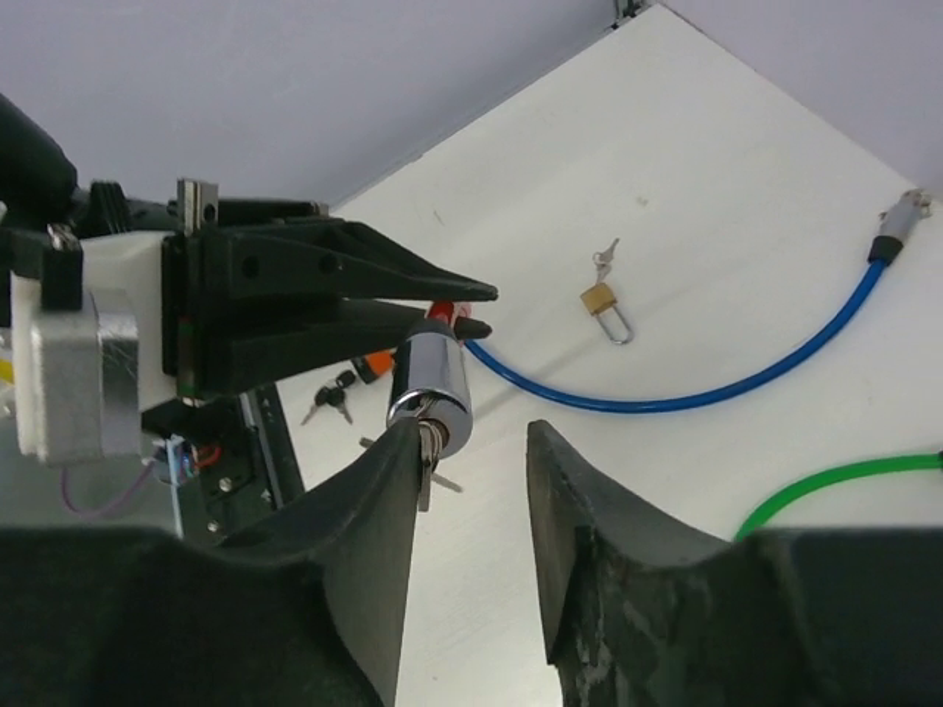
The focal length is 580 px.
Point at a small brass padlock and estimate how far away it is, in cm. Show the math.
Pixel: (597, 298)
Edges: (592, 288), (624, 342)
Apparent size = sqrt((624 - 592)^2 + (342 - 288)^2) = 63 px
True size ≈ 6.9 cm
Depth = focal length * true size / apparent size = 580 * 6.9 / 63 = 63.5 cm
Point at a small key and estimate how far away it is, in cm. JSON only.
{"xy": [335, 394], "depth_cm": 68.1}
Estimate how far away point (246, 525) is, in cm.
65.0
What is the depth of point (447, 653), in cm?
51.8
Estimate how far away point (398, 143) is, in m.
0.877
